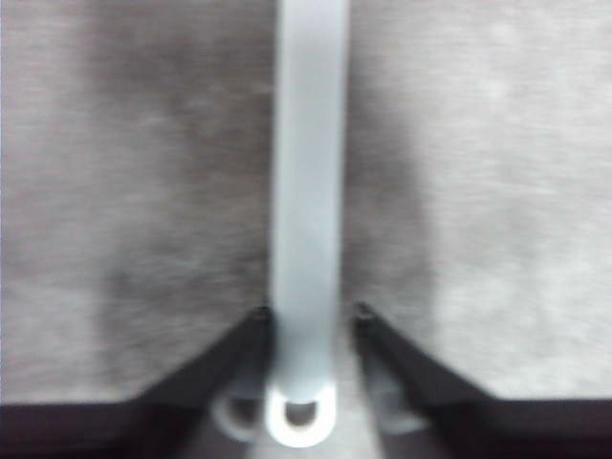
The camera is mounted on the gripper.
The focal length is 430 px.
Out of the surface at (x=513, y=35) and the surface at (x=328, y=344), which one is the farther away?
the surface at (x=513, y=35)
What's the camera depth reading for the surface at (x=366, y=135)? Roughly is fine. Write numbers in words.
fourteen centimetres
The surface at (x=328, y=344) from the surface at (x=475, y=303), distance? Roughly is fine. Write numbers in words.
five centimetres
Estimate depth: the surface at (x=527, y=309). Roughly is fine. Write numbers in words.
fifteen centimetres
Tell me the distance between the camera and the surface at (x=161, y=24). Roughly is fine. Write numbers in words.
thirteen centimetres
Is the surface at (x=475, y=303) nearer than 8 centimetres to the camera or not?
no
